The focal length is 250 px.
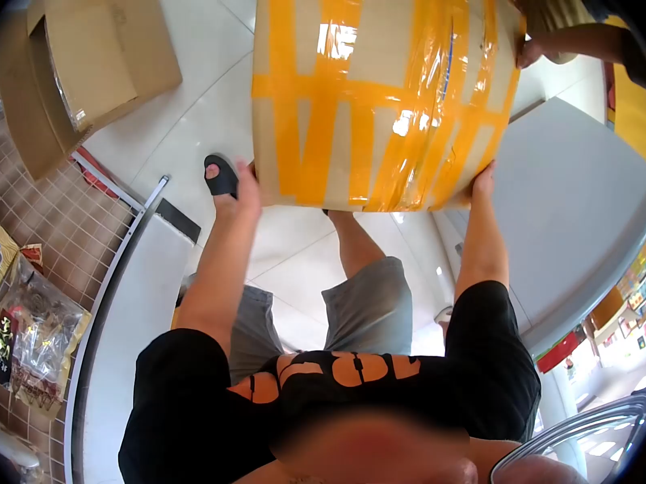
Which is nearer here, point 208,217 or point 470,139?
point 470,139

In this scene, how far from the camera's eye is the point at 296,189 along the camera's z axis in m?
0.535

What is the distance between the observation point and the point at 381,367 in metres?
0.279

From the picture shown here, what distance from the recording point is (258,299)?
65.7 centimetres

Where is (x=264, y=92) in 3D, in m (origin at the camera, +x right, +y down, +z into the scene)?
(-0.102, -0.268, 0.378)

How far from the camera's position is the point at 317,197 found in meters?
0.546

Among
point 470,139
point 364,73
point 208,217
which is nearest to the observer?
point 364,73

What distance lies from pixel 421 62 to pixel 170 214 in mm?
996

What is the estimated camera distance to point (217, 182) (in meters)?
0.811

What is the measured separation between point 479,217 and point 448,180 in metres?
0.141

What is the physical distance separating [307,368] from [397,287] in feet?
1.276

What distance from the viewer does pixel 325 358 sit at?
320mm

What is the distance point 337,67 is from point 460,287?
1.408 feet

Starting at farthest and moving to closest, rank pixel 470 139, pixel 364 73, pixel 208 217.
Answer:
pixel 208 217 → pixel 470 139 → pixel 364 73

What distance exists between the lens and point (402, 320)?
56.4 cm

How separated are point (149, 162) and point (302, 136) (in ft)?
2.351

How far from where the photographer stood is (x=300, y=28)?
0.975 ft

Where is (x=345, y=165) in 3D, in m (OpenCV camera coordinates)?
(0.046, -0.156, 0.490)

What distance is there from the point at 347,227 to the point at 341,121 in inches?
18.47

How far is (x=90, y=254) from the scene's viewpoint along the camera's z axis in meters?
0.539

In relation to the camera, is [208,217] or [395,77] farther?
[208,217]

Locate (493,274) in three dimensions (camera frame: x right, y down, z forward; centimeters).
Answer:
(28.7, 5.6, 34.6)
